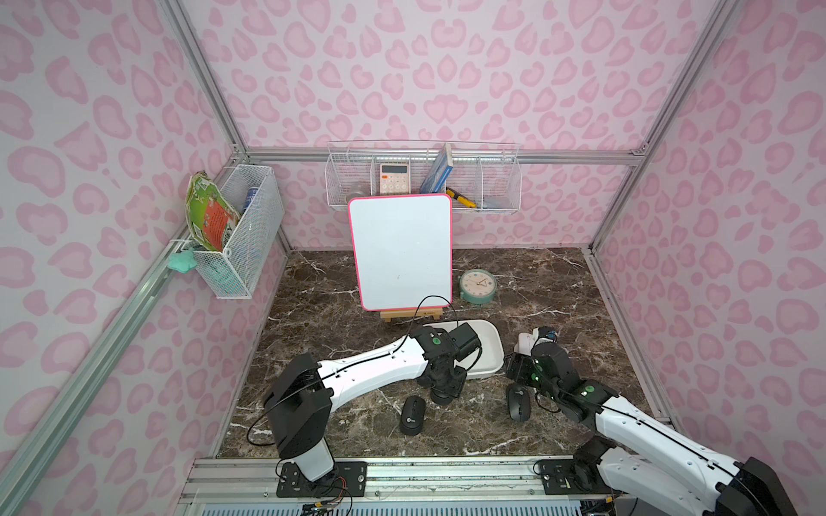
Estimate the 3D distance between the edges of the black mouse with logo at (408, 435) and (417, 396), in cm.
9.6
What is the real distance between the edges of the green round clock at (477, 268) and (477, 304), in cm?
12.5
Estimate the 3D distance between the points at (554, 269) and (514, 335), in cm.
33.0
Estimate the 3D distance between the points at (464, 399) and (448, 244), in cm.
42.8
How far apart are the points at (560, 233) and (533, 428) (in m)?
0.726
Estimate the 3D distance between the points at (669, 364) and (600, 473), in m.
0.469
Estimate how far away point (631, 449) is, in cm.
53.4
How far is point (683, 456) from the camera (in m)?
0.463
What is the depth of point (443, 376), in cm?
65.8
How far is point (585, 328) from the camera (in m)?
1.008
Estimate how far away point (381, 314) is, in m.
0.982
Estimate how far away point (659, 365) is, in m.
0.958
